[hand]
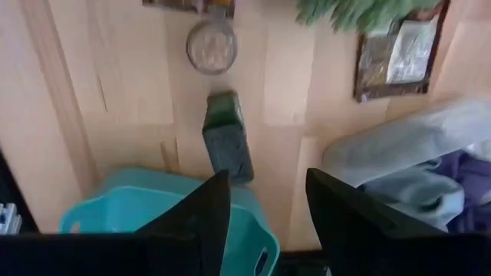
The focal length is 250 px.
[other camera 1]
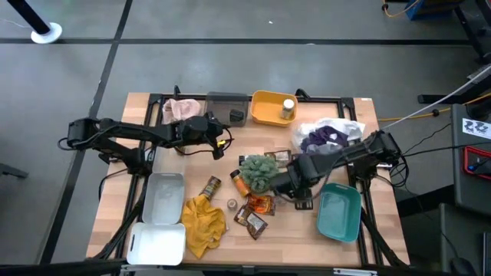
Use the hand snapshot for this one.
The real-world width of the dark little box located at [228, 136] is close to 3 centimeters.
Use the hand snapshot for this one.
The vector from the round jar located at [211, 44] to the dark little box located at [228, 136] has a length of 7 centimeters.
